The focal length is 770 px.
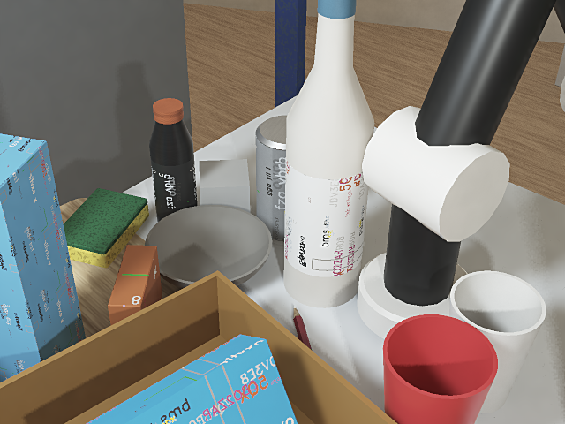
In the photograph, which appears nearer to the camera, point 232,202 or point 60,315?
point 60,315

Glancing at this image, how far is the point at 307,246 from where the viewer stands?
0.705 metres

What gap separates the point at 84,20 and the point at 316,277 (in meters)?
0.553

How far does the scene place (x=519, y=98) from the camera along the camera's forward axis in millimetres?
2870

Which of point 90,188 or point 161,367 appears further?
point 90,188

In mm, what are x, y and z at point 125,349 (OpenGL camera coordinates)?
(-129, -113, -634)

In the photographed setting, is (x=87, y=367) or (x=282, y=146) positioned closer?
(x=87, y=367)

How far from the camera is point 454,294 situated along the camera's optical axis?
61.0 centimetres

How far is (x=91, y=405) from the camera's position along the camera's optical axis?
2.093 feet

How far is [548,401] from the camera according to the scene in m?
0.656

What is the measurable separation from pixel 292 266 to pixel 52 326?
226 mm

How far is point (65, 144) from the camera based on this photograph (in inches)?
43.93

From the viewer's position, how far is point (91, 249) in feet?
2.541

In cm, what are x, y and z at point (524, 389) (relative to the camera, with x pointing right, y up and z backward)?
(21.0, -15.3, -66.7)

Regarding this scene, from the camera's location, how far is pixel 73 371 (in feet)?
1.987

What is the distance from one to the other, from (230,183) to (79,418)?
0.974 ft

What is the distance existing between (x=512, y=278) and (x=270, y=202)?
27.0 cm
